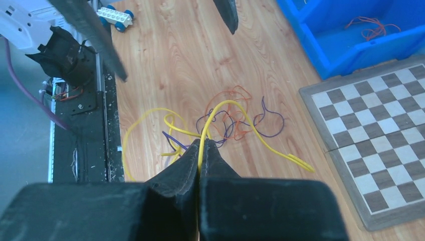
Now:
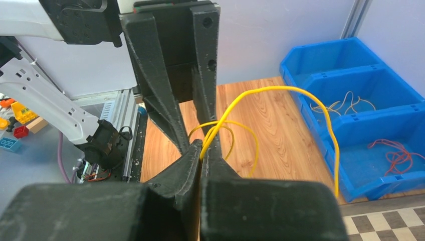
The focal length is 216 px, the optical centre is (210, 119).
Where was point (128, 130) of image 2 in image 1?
[91, 44]
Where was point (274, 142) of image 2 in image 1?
[251, 36]
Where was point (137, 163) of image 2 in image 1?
[109, 78]
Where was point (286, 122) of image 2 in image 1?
[263, 14]
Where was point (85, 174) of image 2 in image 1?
[55, 95]
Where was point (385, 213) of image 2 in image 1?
[356, 83]
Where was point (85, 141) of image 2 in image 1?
[38, 51]
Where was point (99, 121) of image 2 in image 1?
[52, 28]
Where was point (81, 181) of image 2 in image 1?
[53, 103]
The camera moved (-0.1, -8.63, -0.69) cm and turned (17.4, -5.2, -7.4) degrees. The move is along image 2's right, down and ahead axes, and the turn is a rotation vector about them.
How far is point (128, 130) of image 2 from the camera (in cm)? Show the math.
Match in image 1: (91, 44)
Lens distortion: small
Without the rotation = (91, 44) rotated by (-17.4, 5.2, 7.4) degrees = (127, 102)
Disparity in y = 102 − 130 = -28 px
Pixels from centre = 102 − 119 = -17 px
Depth = (focal length × move down − pixels from centre × move ahead) ÷ disparity = (216 × (-8.63) − (-17) × (-0.69)) ÷ (-28) = (-1864.08 − 11.73) ÷ (-28) = -1875.81 ÷ (-28) = 67.0 cm
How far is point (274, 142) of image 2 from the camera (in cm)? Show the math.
Match in image 1: (251, 36)
Lens distortion: small
Without the rotation = (251, 36) rotated by (-17.4, 5.2, 7.4) degrees = (274, 111)
Disparity in y = 111 − 142 = -31 px
Pixels from centre = 111 − 119 = -8 px
Depth = (focal length × move down − pixels from centre × move ahead) ÷ disparity = (216 × (-8.63) − (-8) × (-0.69)) ÷ (-31) = (-1864.08 − 5.52) ÷ (-31) = -1869.6 ÷ (-31) = 60.3 cm
